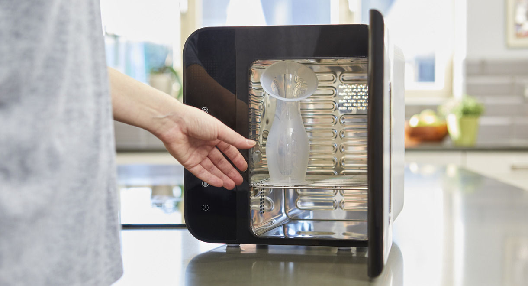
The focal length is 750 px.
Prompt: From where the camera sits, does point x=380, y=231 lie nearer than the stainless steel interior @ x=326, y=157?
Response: yep

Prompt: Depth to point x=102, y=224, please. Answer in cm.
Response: about 61.8cm

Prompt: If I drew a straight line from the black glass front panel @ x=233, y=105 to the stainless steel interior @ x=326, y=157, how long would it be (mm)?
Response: about 194mm

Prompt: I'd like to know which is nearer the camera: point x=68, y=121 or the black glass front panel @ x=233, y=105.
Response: point x=68, y=121

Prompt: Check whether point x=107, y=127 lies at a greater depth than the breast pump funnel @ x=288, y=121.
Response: nope

